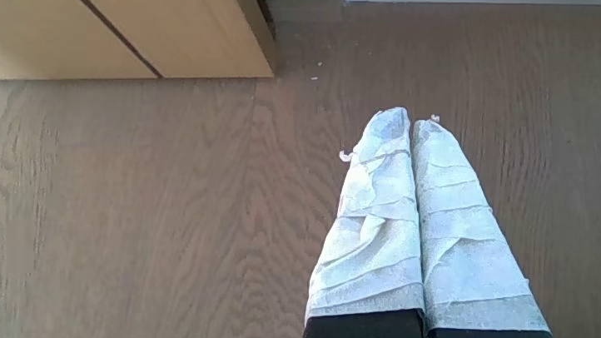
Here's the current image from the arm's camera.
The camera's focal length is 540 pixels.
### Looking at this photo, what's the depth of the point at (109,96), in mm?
766 millimetres

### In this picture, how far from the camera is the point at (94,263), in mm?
707 millimetres

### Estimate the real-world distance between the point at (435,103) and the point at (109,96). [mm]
442 millimetres

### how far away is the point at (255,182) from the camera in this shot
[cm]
70.6 centimetres

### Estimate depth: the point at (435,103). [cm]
70.1 centimetres

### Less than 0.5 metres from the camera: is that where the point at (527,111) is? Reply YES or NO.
NO

